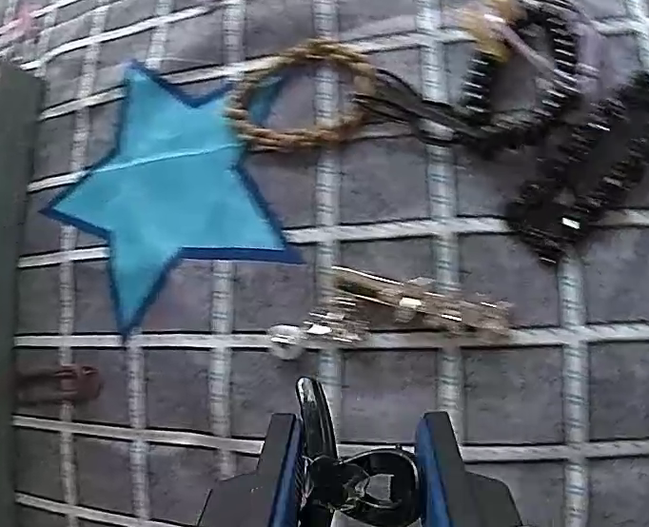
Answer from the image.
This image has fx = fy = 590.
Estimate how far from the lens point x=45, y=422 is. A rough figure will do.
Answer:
~10 inches
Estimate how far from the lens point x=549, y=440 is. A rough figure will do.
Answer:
~7 inches
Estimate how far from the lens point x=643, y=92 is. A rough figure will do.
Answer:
~7 inches
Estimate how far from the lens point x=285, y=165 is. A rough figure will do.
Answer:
~9 inches
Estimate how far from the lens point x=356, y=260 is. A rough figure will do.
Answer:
~8 inches
